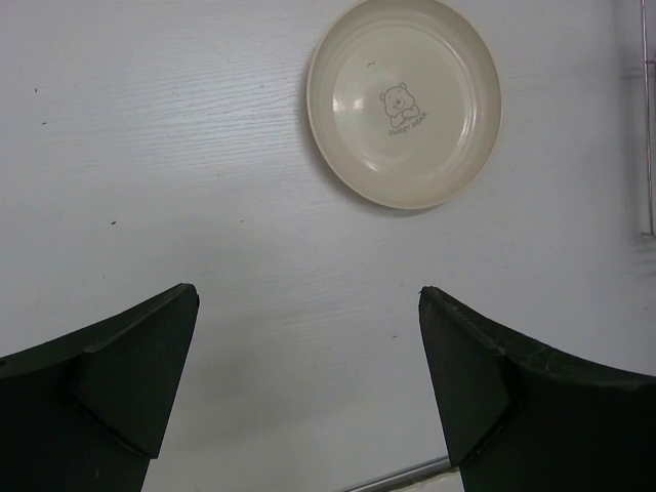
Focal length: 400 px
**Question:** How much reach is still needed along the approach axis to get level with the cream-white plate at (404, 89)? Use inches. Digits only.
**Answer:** 11.4

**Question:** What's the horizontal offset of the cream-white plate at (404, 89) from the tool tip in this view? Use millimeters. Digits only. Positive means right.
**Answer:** 86

